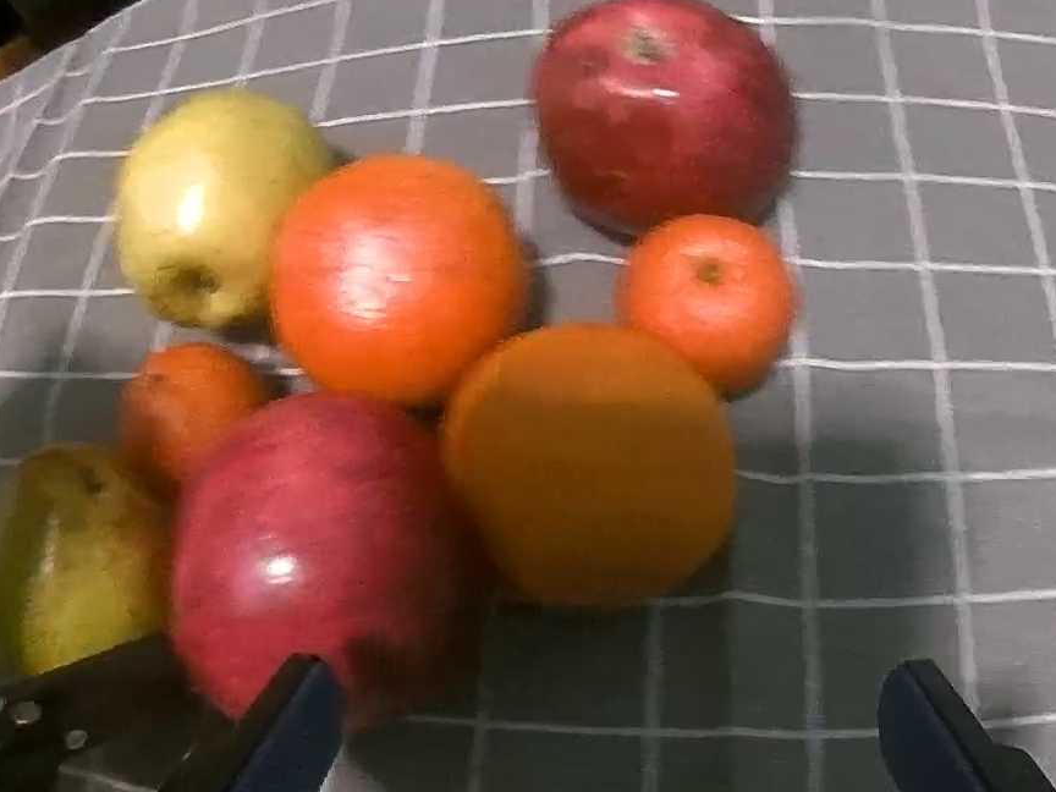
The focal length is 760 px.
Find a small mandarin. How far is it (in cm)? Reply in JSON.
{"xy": [709, 296], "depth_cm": 16.4}
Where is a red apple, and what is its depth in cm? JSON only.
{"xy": [312, 546], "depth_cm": 12.5}
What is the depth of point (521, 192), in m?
0.221
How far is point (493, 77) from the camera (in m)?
0.233
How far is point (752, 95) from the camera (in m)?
0.165
